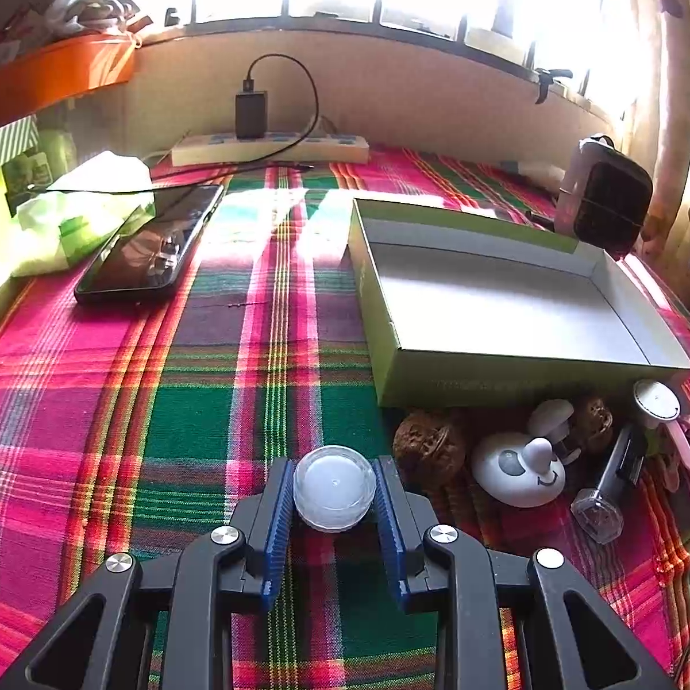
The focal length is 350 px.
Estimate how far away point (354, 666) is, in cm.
8.7
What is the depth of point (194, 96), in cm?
37.9
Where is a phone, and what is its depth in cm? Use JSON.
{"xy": [142, 265], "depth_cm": 20.4}
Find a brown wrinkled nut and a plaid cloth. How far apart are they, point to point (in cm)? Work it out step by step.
Brown wrinkled nut: at (429, 448), depth ≈ 11.8 cm
Plaid cloth: at (119, 428), depth ≈ 13.5 cm
Offset across the image ≈ 12.7 cm
Depth offset = 13.5 − 11.8 = 1.7 cm
Straight-line distance = √(offset across the image² + depth offset²) = √(12.7² + 1.7²) = 12.8 cm
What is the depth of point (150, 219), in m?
0.258
